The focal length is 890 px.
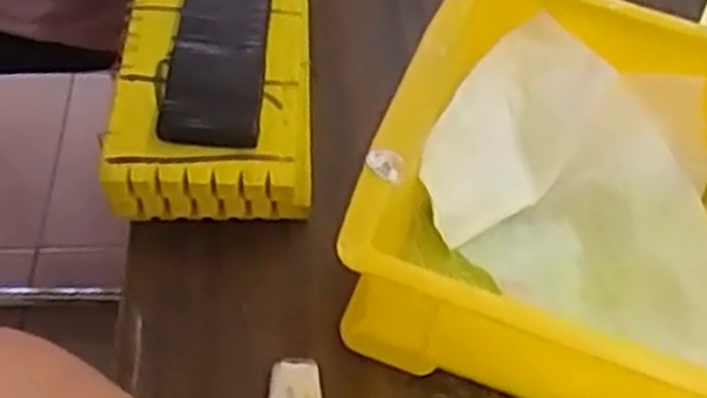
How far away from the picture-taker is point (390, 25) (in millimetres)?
473

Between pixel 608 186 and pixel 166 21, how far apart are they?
0.220m

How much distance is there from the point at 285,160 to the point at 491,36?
4.34 inches

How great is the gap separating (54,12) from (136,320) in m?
0.468

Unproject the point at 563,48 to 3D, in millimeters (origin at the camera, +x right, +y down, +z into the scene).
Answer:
(97, -70, 403)

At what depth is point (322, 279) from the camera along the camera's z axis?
0.396 meters

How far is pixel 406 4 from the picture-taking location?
0.490m

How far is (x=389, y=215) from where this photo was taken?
391 mm

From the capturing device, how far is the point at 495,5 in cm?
39.5

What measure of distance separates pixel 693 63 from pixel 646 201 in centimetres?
6.7

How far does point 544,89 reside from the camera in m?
0.402

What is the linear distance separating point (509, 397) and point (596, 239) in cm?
8.1

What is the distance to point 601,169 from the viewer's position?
39.9 centimetres

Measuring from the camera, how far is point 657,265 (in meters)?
0.387

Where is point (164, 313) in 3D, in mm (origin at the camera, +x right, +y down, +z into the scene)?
(-79, 47, 382)

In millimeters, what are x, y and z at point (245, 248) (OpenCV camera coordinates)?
(-48, 22, 406)

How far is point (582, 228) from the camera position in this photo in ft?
1.291

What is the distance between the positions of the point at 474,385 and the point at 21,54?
23.00 inches
